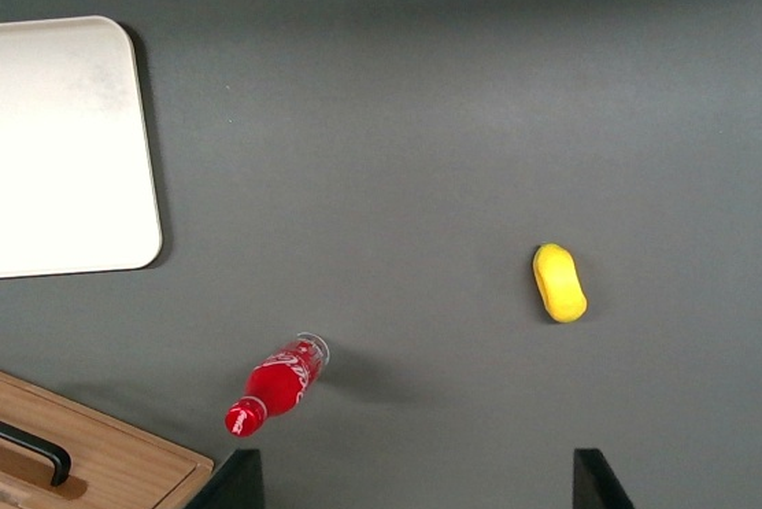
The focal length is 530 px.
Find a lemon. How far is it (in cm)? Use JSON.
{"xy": [561, 284], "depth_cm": 54.1}
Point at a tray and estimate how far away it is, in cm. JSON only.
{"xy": [69, 147], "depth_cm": 57.3}
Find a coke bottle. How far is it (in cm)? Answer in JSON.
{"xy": [277, 384], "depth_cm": 48.3}
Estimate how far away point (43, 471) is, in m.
0.495
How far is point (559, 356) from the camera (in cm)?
60.7
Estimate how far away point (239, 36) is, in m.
0.555
